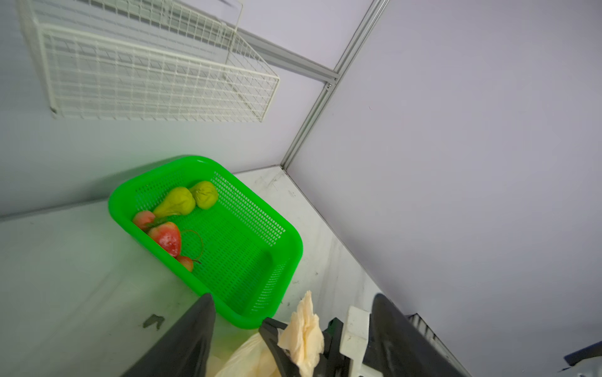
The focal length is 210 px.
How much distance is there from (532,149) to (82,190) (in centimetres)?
101.7

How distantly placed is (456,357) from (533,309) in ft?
0.896

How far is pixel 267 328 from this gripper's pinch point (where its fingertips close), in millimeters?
184

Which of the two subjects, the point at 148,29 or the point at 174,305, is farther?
the point at 174,305

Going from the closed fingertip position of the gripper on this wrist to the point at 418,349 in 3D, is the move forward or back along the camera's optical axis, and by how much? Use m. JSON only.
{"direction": "back", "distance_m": 0.030}

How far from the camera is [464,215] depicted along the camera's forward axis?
60.8 centimetres

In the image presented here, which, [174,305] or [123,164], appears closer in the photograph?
[174,305]

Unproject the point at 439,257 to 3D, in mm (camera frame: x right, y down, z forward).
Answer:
(452, 210, 664)

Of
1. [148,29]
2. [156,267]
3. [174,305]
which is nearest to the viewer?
[148,29]

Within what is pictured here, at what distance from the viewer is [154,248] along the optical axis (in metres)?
0.364

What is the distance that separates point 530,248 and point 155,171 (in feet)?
3.050

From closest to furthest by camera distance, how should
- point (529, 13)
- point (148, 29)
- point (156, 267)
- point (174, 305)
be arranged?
point (148, 29) → point (174, 305) → point (156, 267) → point (529, 13)

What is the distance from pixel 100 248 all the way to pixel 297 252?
15.81 inches

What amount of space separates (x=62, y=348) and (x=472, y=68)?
97.1 centimetres

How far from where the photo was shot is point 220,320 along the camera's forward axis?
430 millimetres

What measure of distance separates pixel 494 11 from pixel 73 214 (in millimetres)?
1021

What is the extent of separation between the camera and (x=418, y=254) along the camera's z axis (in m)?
0.699

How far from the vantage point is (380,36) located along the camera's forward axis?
2.146 ft

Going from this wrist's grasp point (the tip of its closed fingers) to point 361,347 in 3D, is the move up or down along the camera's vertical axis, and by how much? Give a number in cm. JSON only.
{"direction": "down", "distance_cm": 8.0}

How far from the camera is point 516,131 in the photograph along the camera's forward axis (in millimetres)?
518

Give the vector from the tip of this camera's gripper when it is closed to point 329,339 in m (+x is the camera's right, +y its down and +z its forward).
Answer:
(0.039, 0.114, 0.149)

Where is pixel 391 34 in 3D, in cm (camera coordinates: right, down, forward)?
(28.8, -42.5, 63.7)

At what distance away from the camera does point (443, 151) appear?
61.1 cm

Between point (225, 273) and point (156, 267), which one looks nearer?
point (156, 267)

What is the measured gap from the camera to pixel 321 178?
2.837ft

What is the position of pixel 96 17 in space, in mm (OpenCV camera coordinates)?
(-267, -211, 283)

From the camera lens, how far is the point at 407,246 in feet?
2.351
